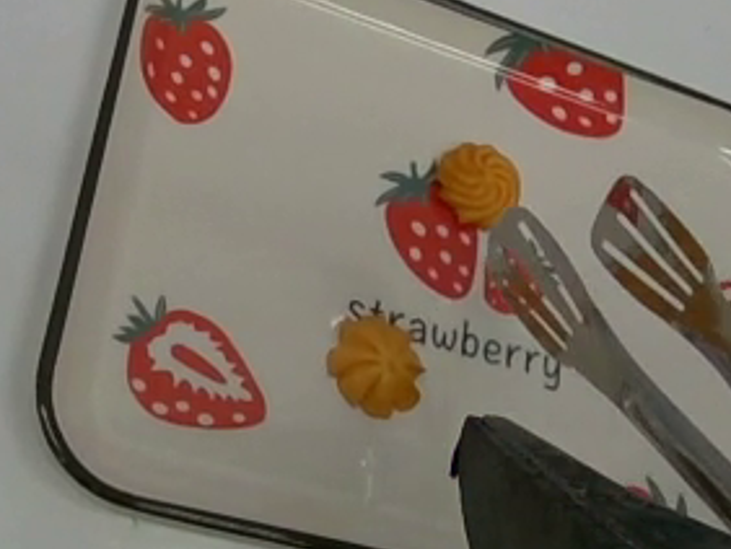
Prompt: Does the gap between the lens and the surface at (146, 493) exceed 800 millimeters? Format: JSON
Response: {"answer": false}

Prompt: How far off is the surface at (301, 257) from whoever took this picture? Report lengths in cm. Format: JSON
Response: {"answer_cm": 43.4}

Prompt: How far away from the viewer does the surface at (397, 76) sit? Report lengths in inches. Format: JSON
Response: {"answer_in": 19.0}

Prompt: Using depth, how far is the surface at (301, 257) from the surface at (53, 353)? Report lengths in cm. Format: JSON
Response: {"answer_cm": 11.7}

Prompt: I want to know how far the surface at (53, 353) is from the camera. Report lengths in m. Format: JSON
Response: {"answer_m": 0.366}

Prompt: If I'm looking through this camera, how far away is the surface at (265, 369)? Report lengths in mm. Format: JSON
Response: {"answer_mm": 411}

